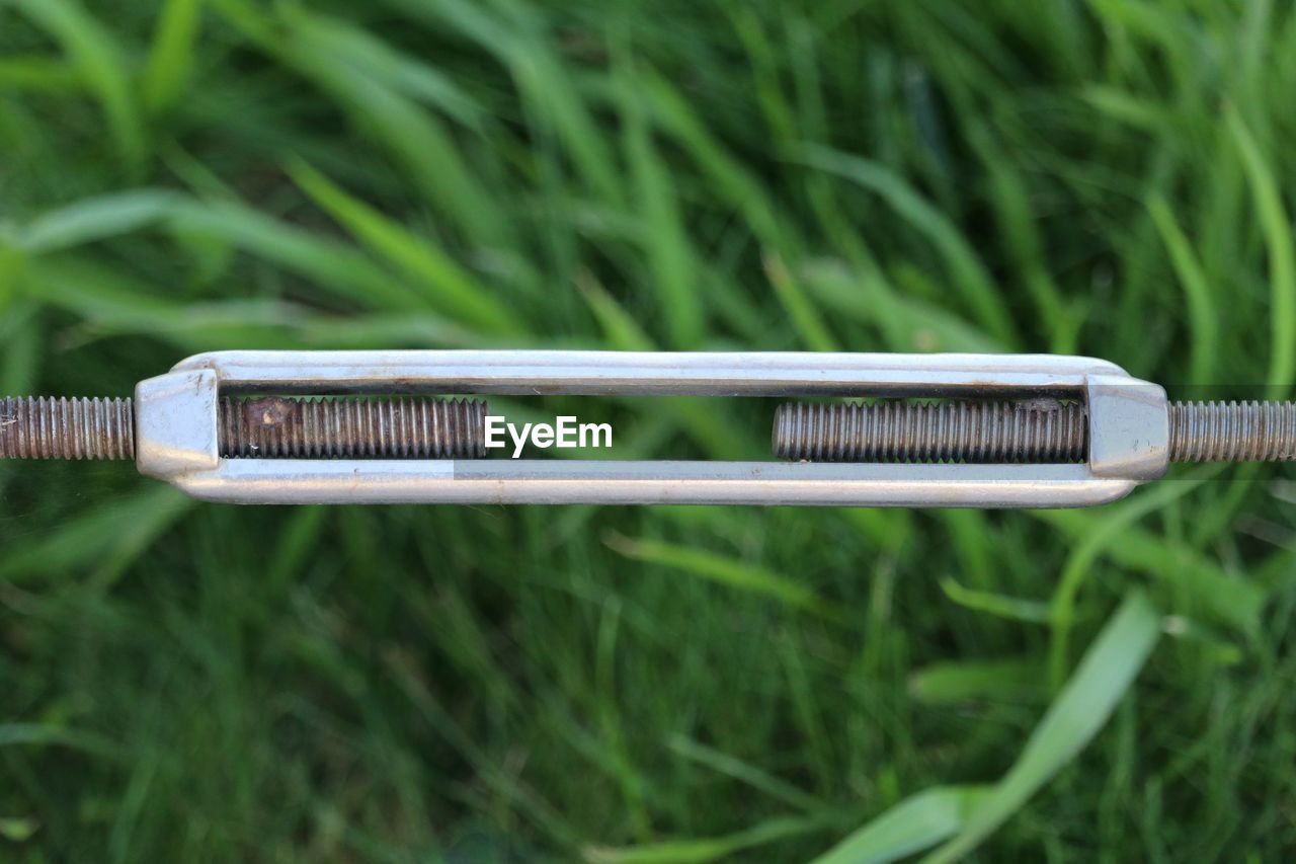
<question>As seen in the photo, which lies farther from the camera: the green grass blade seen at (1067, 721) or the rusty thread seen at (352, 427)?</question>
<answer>The green grass blade.</answer>
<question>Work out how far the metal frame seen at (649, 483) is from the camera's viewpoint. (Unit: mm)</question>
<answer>Approx. 228 mm.</answer>
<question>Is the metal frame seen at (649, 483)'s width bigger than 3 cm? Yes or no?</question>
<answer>No.</answer>
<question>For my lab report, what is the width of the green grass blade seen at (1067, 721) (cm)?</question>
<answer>Approx. 0.8 cm.</answer>
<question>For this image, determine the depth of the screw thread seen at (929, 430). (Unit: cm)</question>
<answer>Approx. 23.2 cm.</answer>
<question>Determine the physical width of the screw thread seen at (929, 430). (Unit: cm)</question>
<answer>Approx. 0.7 cm.</answer>
